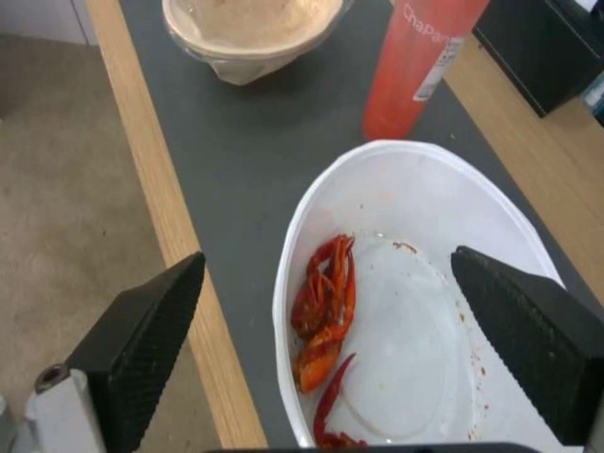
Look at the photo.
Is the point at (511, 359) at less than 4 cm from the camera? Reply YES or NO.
NO

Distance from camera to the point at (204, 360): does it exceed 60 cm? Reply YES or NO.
NO

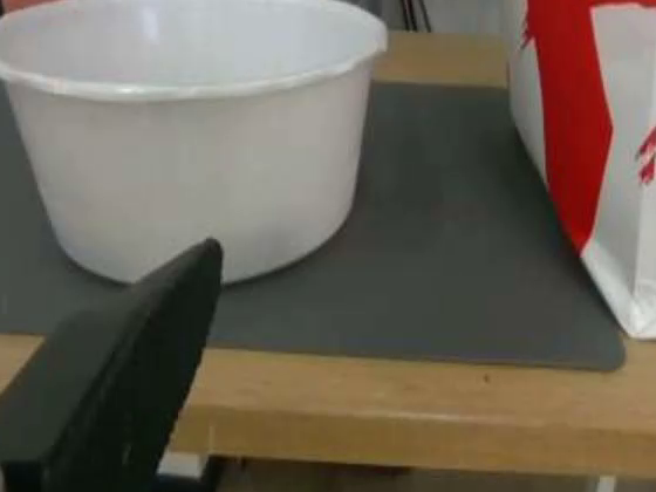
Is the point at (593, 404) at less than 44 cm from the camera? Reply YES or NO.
YES

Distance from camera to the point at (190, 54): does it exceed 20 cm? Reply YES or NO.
YES

